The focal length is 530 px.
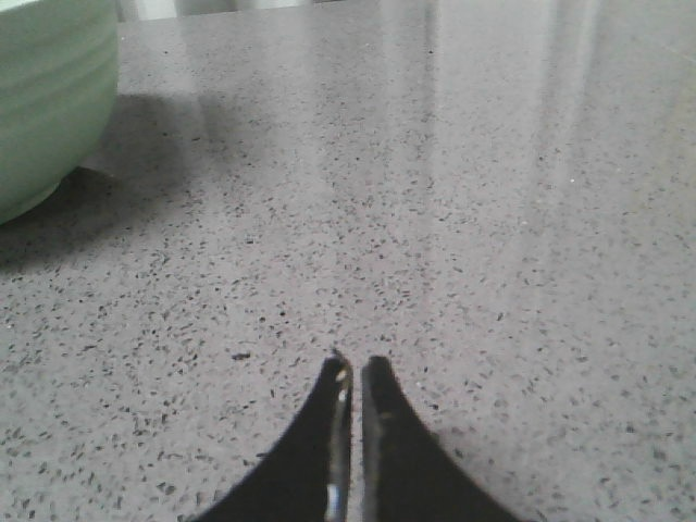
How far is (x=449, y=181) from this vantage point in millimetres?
260

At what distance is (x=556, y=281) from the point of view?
0.197 meters

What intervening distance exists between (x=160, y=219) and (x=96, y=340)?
76mm

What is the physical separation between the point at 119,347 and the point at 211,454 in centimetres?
5.9

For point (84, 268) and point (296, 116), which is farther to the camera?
point (296, 116)

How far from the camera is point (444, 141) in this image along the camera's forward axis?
11.56 inches

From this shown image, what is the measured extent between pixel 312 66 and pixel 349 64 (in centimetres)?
2.9

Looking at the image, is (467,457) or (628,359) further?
(628,359)

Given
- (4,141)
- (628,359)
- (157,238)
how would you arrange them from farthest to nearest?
(157,238) → (4,141) → (628,359)

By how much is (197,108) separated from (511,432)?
11.55 inches

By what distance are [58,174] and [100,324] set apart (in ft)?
0.287

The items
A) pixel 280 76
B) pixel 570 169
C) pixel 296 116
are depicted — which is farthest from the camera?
pixel 280 76

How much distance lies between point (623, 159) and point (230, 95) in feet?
0.825

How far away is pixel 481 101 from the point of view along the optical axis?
1.097 feet

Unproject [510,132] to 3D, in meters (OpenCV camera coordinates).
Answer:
(0.088, -0.065, 0.297)

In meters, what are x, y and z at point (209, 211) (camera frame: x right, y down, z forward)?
(-0.067, -0.018, 0.251)

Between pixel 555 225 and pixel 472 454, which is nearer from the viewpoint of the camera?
pixel 472 454

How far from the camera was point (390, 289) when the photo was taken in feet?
0.653

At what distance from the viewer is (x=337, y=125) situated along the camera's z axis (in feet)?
1.051

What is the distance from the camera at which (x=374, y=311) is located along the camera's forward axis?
191 millimetres

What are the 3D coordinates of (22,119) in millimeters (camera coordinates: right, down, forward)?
(-124, -49, 203)

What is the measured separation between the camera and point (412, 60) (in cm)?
40.6

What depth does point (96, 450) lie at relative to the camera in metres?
0.152
